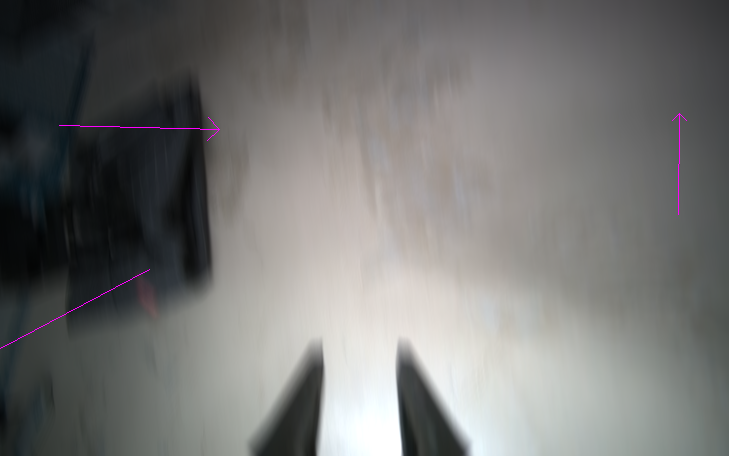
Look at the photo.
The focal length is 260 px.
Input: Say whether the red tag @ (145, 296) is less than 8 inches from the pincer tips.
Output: No
